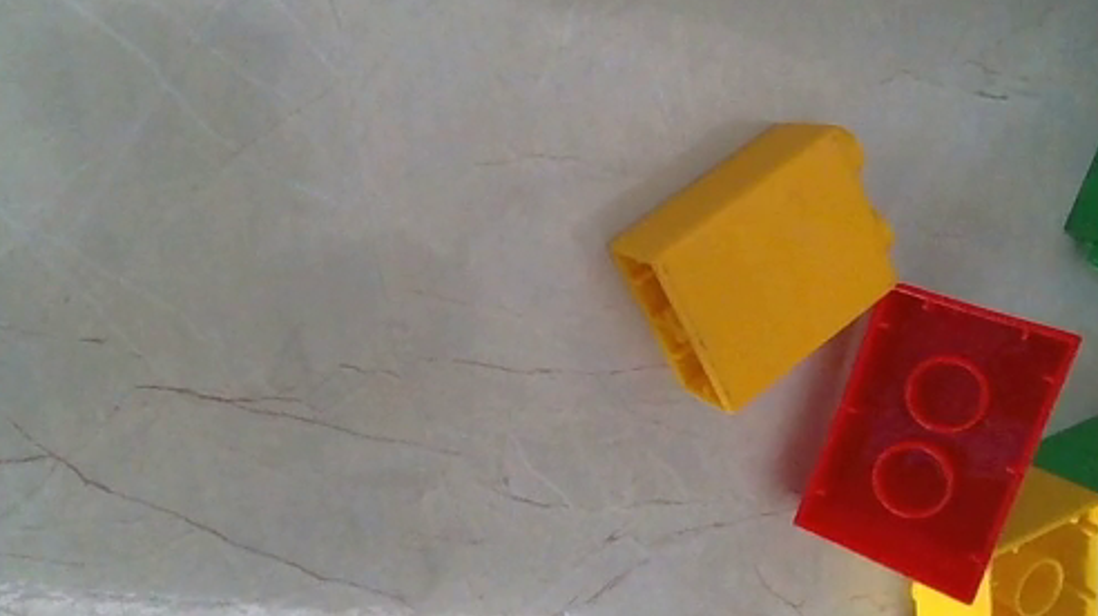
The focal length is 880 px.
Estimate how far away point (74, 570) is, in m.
0.125
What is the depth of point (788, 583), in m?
0.178
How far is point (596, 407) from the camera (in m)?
0.150
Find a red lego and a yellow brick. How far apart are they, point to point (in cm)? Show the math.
Red lego: at (956, 382), depth ≈ 14.9 cm
Yellow brick: at (762, 260), depth ≈ 13.7 cm
Offset across the image ≈ 4.2 cm
Depth offset = 14.9 − 13.7 = 1.2 cm
Distance = √(offset across the image² + depth offset²) = √(4.2² + 1.2²) = 4.4 cm
